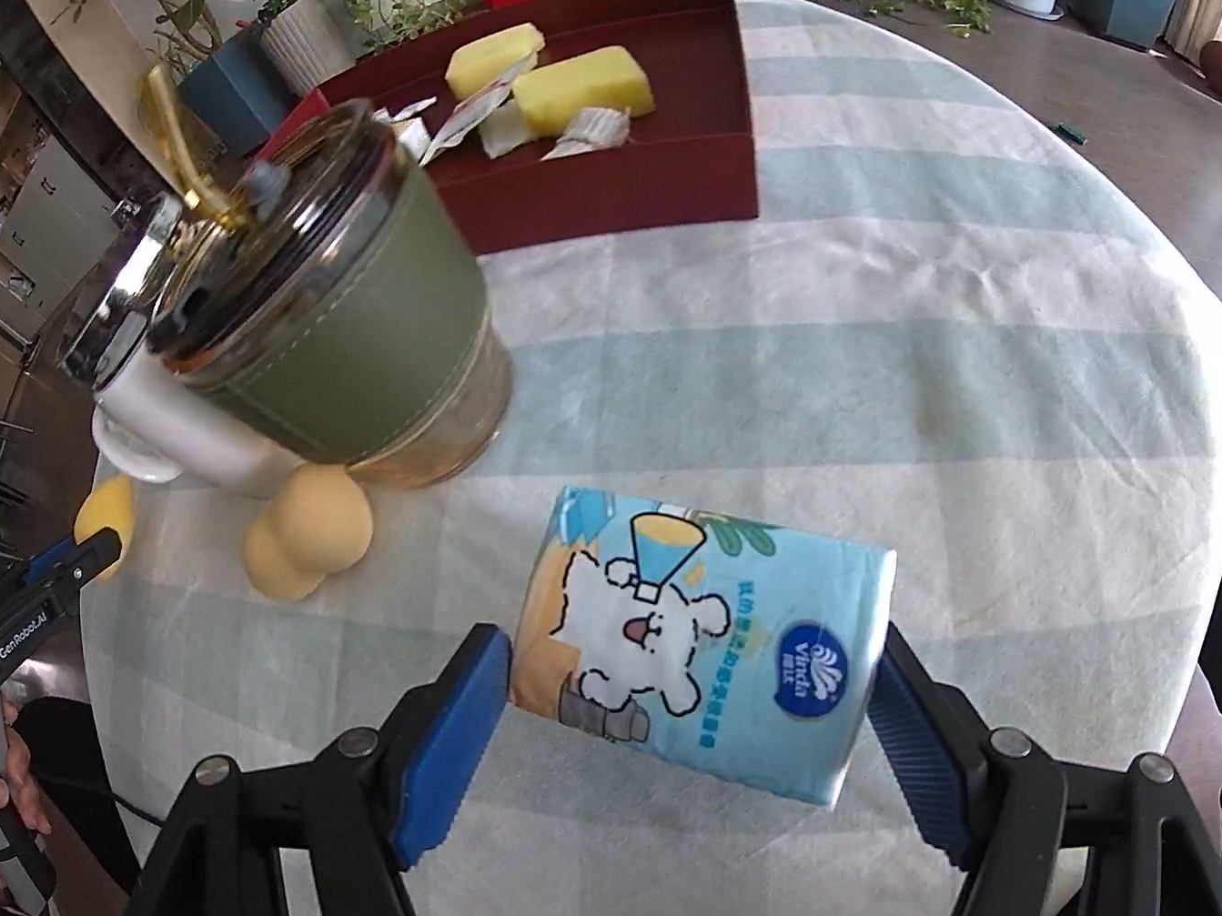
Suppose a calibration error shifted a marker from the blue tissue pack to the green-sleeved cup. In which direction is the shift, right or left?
left
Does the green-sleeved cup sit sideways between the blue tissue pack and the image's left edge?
yes
